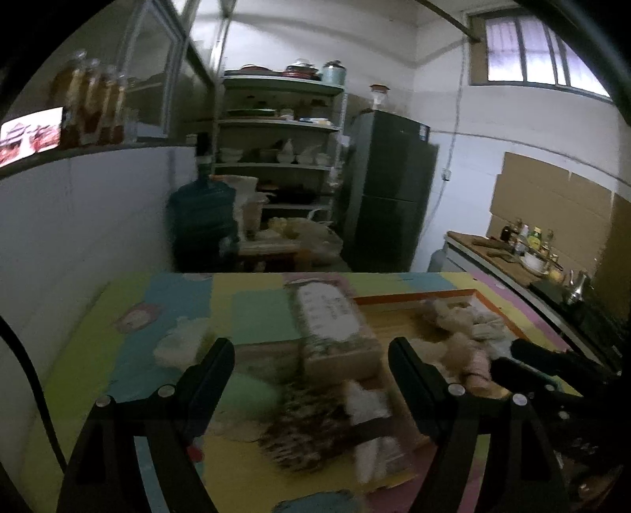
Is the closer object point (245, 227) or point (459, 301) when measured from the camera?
point (459, 301)

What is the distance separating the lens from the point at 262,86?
1.520m

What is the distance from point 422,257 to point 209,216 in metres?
1.984

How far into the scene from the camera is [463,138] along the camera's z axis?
147.7 cm

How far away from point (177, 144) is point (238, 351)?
41.53 inches

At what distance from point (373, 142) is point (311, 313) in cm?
177.7

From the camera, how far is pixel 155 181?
2.066 ft

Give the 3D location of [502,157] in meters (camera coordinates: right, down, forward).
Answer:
(1.345, -0.839, 1.166)

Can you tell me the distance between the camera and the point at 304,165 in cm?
178.6

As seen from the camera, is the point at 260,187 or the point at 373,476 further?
the point at 260,187

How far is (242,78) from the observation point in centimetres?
132.1

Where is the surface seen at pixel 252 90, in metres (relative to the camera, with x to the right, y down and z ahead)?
(-0.523, -1.599, 1.602)

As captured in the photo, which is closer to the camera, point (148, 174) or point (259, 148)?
point (148, 174)

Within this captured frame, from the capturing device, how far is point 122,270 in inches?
17.59

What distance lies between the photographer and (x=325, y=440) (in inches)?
6.62

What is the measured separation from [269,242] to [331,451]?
3.170 ft

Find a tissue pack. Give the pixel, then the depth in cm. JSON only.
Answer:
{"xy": [331, 316], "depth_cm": 26.7}

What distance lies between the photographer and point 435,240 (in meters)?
2.013
